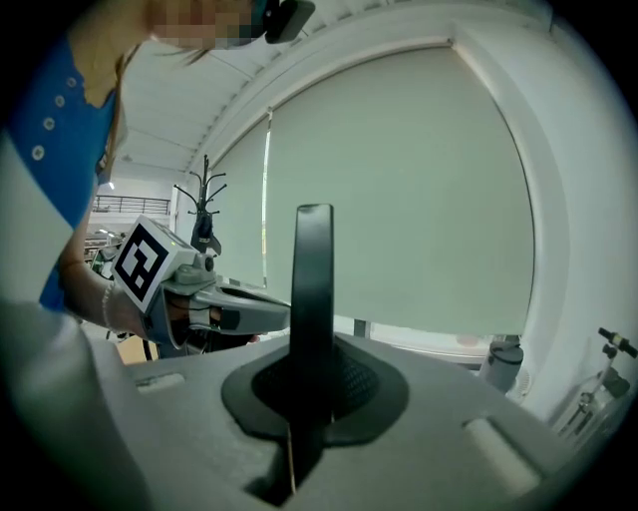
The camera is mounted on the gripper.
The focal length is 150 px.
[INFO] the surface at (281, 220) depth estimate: 115.9 centimeters
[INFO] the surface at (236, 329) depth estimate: 12.2 centimeters
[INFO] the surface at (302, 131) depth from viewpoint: 102.3 centimeters
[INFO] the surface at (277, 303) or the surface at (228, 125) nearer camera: The surface at (277, 303)
